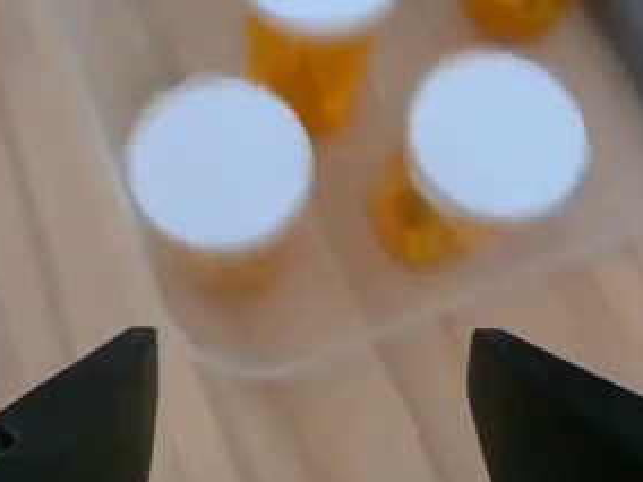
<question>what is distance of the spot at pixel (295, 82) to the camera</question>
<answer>approx. 22.3 centimetres</answer>
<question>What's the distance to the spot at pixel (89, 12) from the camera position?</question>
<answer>approx. 26.7 centimetres</answer>
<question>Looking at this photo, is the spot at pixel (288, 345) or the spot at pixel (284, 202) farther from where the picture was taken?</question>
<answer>the spot at pixel (288, 345)</answer>
